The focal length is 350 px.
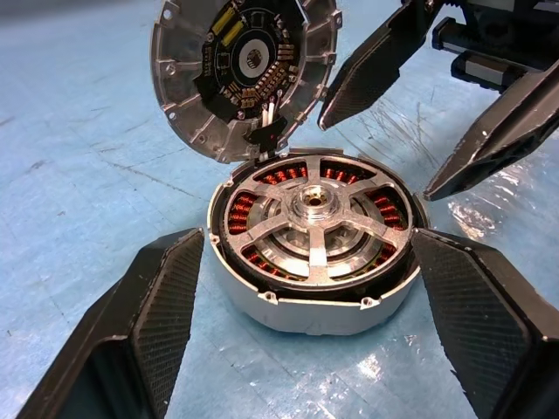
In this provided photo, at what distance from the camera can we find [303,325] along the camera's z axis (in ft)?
0.417

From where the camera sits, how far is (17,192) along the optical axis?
192mm

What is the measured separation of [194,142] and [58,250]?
3.60 inches

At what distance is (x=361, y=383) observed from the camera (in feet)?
0.425

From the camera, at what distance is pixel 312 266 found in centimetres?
12.7

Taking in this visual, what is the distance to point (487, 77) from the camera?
142mm

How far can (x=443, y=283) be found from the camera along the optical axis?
0.090 meters

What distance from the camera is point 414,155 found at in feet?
0.750

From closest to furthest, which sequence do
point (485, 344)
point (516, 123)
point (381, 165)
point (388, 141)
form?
point (485, 344) → point (516, 123) → point (381, 165) → point (388, 141)

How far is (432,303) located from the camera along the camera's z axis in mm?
98

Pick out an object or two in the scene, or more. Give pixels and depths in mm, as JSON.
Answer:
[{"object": "motor housing", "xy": [320, 301], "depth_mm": 116}, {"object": "lid", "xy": [240, 69], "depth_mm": 136}]

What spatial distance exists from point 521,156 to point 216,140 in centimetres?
10.9

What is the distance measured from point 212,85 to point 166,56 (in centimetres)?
2.4

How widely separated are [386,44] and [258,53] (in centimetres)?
5.9

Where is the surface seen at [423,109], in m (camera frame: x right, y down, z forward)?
(0.111, -0.081, 0.269)

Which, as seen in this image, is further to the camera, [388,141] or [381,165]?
[388,141]

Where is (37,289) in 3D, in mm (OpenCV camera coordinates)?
(-107, 33, 151)

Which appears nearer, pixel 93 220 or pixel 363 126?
pixel 93 220
